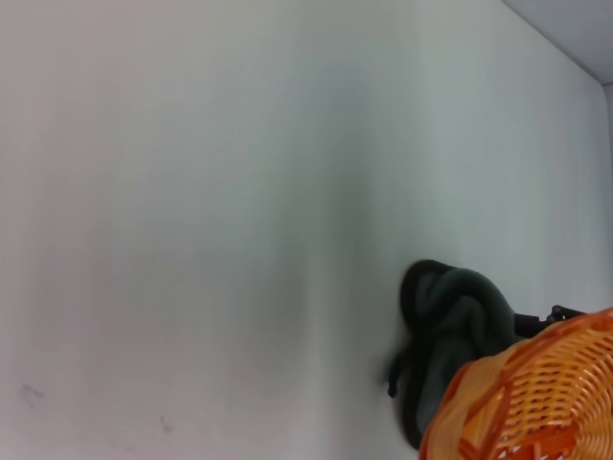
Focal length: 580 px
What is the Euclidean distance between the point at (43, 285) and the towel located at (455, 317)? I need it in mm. 264
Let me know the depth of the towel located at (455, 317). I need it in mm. 396
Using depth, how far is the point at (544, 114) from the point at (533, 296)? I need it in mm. 181
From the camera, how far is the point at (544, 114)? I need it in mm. 577
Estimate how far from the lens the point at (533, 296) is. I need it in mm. 535
